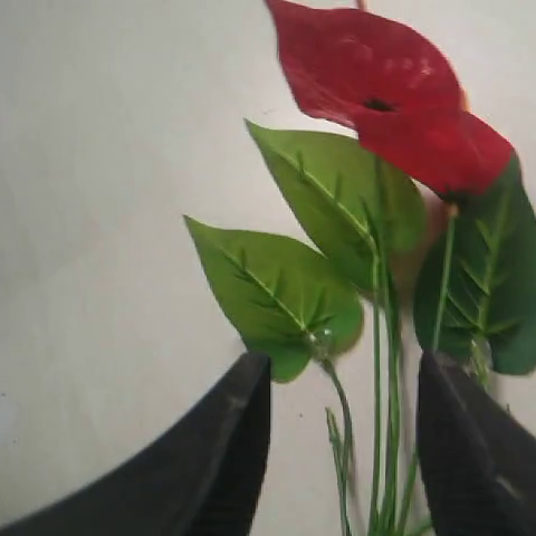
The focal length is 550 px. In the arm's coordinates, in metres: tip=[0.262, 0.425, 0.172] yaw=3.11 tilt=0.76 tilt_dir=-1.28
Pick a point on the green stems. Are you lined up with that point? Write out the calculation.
Green stems: pixel (393, 437)
Going straight down, the gripper lands at: (442, 427)
Offset right in the picture ≈ -0.025 m
Offset up in the picture ≈ -0.005 m
Picture right, in the arm's axes = (cos(yaw), sin(yaw)) = (cos(3.11), sin(3.11)) = (-1.000, 0.032)
Picture up, in the arm's axes = (-sin(yaw), cos(yaw)) = (-0.032, -1.000)
Move = offset right × picture right + offset up × picture up = -0.025 × (-1.000, 0.032) + (-0.005) × (-0.032, -1.000) = (0.025, 0.004) m
New position = tip + move = (0.262, 0.425) + (0.025, 0.004) = (0.287, 0.429) m
Length of the move = √(0.025² + 0.004²) = 0.025 m
Lined up (within 0.02 m)? 0.025 ≥ 0.02, so no
